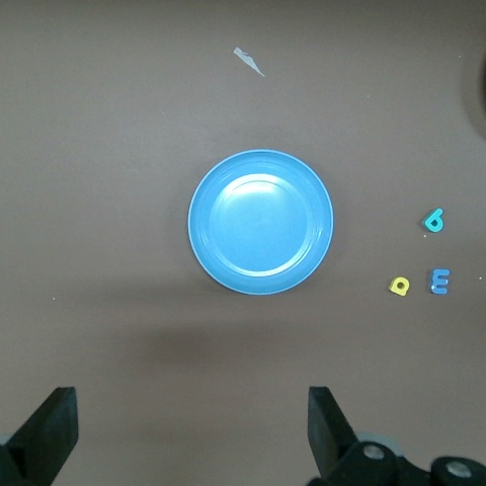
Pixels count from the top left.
Q1. Please give the horizontal and the vertical move that line up the jaws with the blue plate at pixel <261, 208>. (Unit: inches)
A1. Right by 2.7 in / up by 3.3 in.

